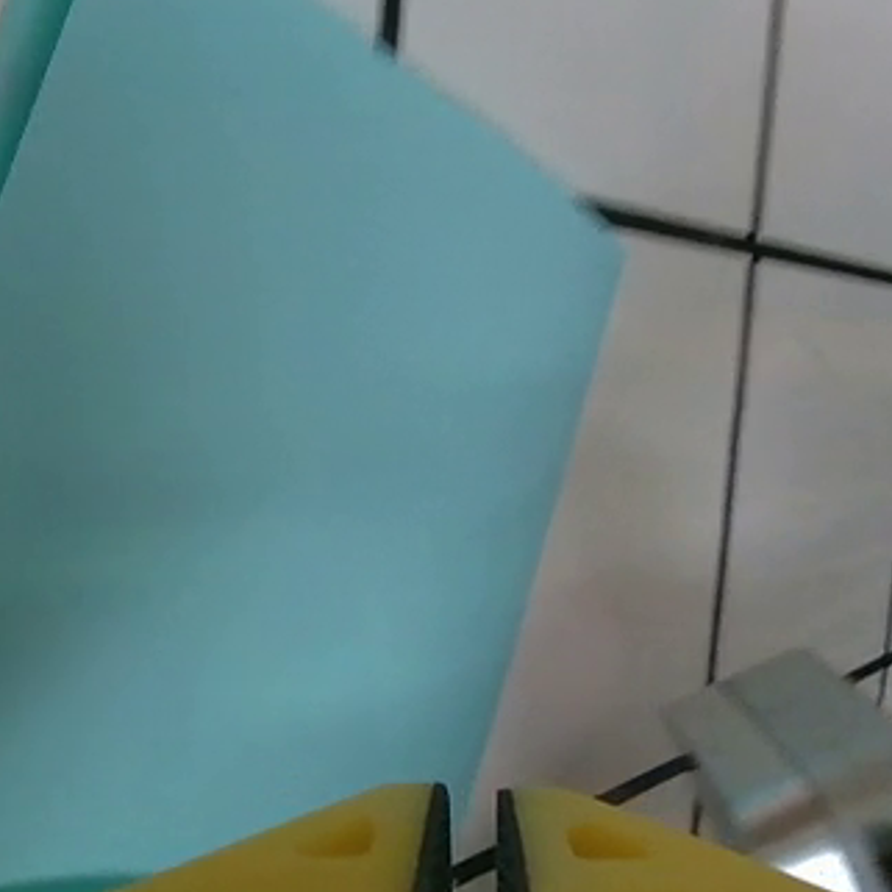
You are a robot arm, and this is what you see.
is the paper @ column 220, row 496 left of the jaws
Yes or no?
yes
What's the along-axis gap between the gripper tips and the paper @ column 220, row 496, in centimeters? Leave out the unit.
3.8
